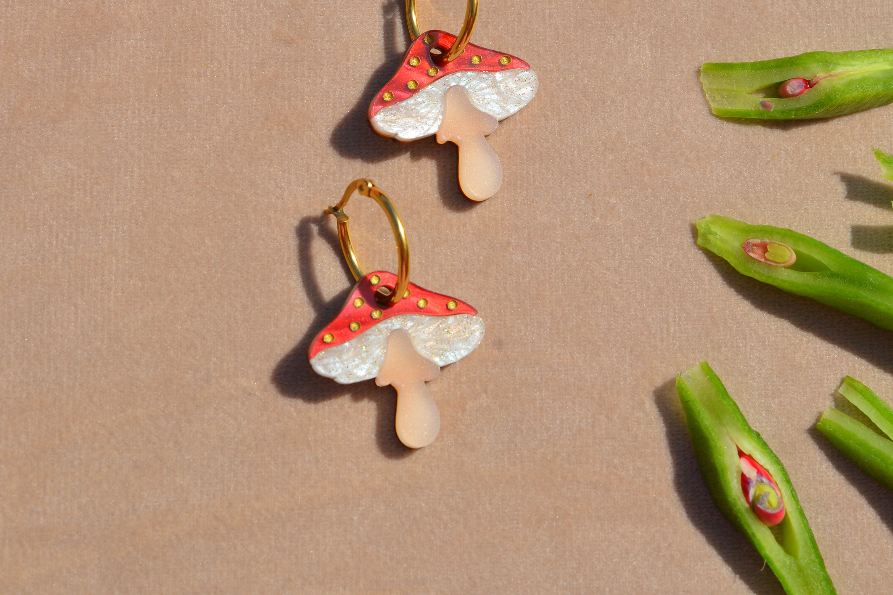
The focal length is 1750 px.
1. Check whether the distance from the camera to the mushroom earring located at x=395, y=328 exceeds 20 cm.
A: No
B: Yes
B
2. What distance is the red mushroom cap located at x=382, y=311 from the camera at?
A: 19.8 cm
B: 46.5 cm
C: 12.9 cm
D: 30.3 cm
D
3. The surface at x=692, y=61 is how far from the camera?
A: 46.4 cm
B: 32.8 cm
B
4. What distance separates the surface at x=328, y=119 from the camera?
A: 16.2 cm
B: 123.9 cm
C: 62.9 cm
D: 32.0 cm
D
